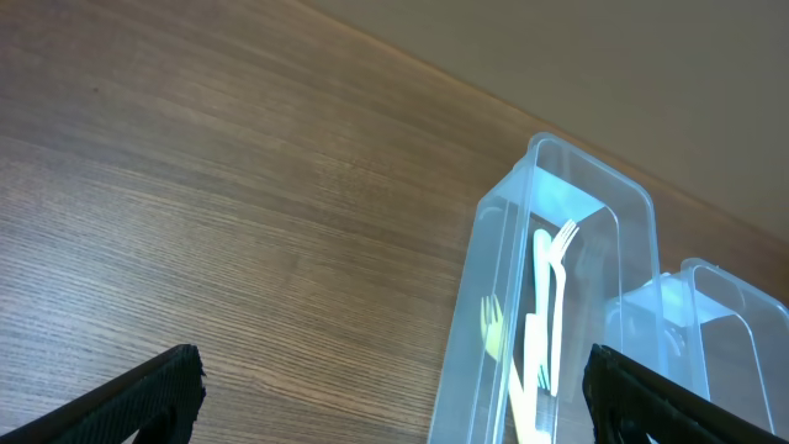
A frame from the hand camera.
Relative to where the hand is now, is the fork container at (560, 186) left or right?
Right, no doubt.
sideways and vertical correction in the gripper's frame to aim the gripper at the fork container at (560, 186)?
It's 15.3 centimeters right and 6.1 centimeters down in the gripper's frame.
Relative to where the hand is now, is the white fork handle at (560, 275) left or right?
Right, no doubt.
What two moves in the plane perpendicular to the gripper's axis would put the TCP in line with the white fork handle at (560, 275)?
Shift 16.4 centimeters right and 15.0 centimeters down.
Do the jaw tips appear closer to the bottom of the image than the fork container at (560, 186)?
Yes.
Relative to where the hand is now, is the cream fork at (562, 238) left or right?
Right, no doubt.
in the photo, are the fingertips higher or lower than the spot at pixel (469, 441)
The fingertips are higher in the photo.
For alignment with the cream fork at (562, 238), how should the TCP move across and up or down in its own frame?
To center the cream fork at (562, 238) on the tool axis, the gripper moves 17.2 centimeters right and 12.2 centimeters down.
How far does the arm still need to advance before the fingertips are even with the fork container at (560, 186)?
The fork container at (560, 186) is 27.9 centimeters ahead.
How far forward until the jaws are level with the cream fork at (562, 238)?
About 29.1 centimeters along the axis.
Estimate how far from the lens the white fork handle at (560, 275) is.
The depth is 39.8 centimeters.
